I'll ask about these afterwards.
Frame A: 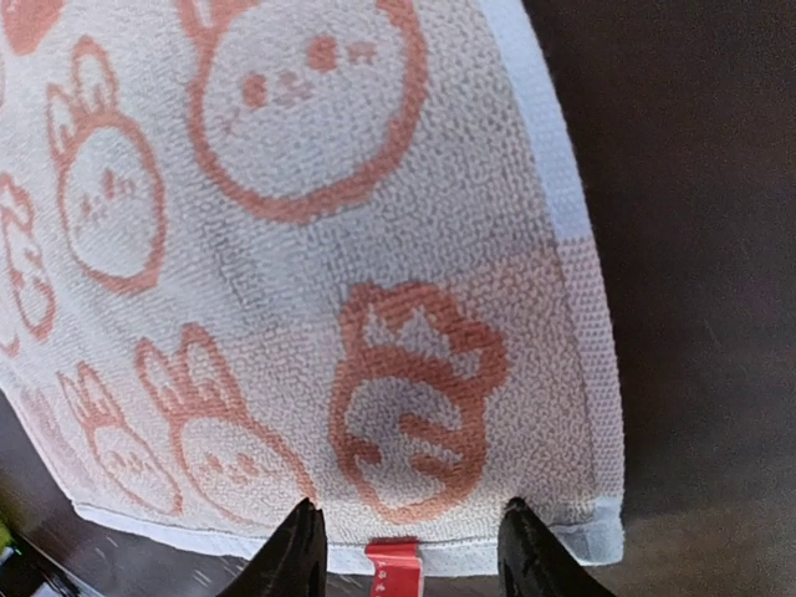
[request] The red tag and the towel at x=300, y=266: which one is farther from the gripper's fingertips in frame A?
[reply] towel
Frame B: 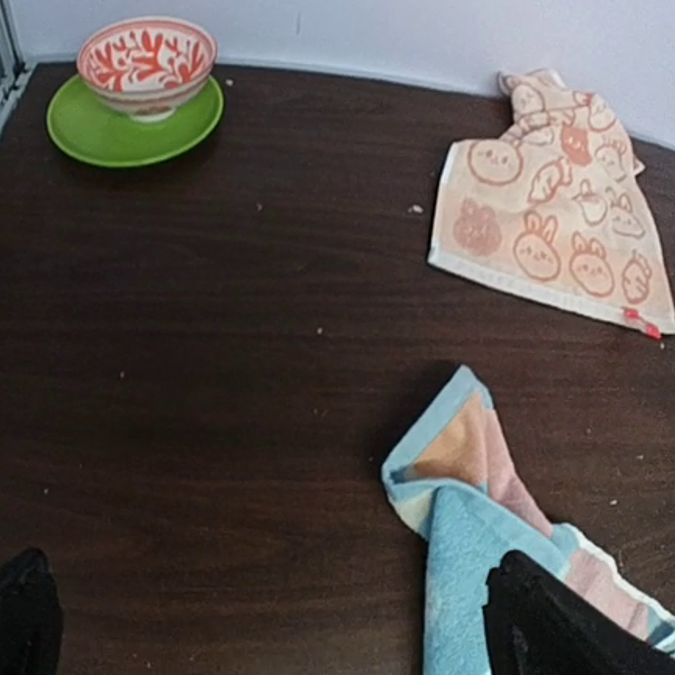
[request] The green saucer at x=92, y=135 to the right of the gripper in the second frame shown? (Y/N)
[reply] N
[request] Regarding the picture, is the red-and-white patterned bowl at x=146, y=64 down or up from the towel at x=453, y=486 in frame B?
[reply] up
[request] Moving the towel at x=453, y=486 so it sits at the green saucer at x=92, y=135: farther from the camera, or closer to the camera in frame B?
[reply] farther
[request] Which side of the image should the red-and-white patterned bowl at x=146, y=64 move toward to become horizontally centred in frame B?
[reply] right
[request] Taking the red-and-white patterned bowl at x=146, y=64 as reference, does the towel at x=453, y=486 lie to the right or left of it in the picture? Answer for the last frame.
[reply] right
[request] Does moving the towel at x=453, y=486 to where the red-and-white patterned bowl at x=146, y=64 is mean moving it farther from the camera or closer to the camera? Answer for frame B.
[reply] farther
